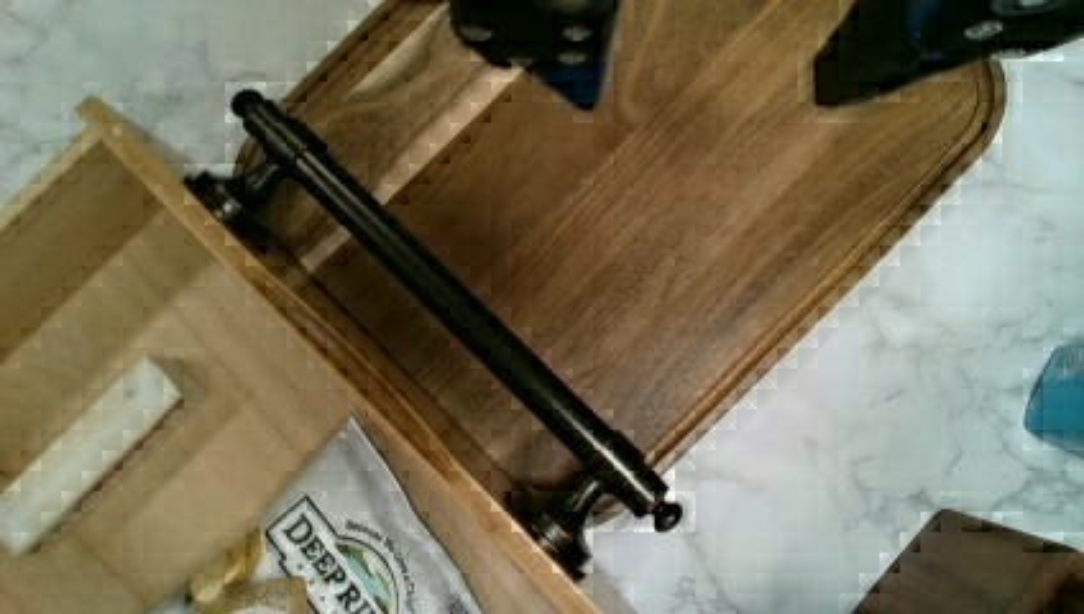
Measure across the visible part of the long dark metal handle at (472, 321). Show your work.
Physical size ≈ 30.0 cm
Opposite edges: (240, 94), (677, 521)
Apparent size = √((677 - 240)² + (521 - 94)²) = 611 px
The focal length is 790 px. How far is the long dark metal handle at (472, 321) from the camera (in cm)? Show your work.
Depth = focal length × physical size / apparent size = 790 × 30.0 / 611 = 38.8 cm
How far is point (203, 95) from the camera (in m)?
0.482
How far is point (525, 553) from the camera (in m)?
0.342
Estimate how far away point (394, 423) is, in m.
0.357
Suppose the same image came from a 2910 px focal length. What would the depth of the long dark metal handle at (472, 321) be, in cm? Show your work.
Depth = focal length × physical size / apparent size = 2910 × 30.0 / 611 = 142.9 cm
